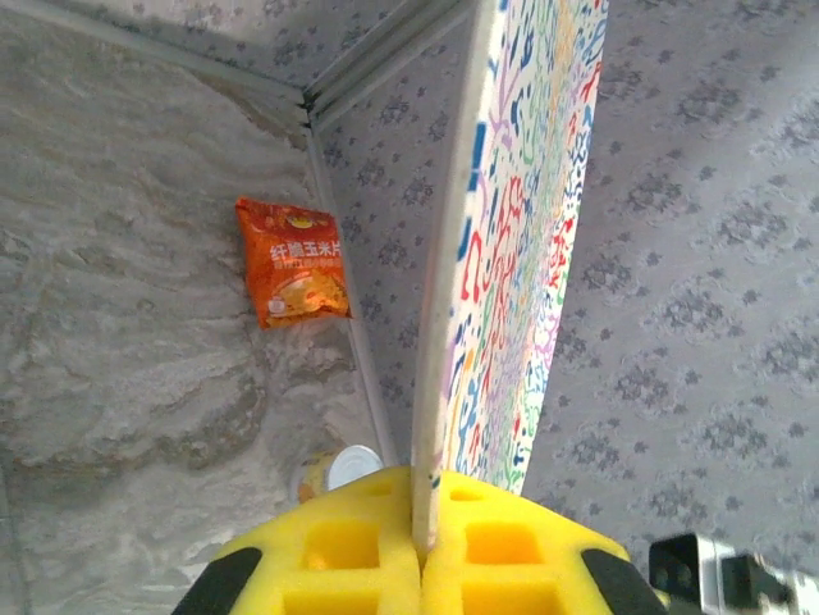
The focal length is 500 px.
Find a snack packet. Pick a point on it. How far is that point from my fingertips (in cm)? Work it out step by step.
Where the fingertips would meet: at (422, 497), depth ~ 9.3 cm
Snack packet: at (294, 278), depth ~ 52.3 cm
Ahead = object depth - fingertip depth = 52.3 - 9.3 = 43.0 cm
Right of the fingertips ~ -12.7 cm
Down from the fingertips ~ -6.6 cm
Total distance = sqrt(ahead**2 + right**2 + down**2) = sqrt(43.0**2 + (-12.7)**2 + (-6.6)**2) = 45.3 cm
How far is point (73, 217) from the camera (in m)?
0.416
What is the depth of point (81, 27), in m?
0.476
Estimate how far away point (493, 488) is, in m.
0.080
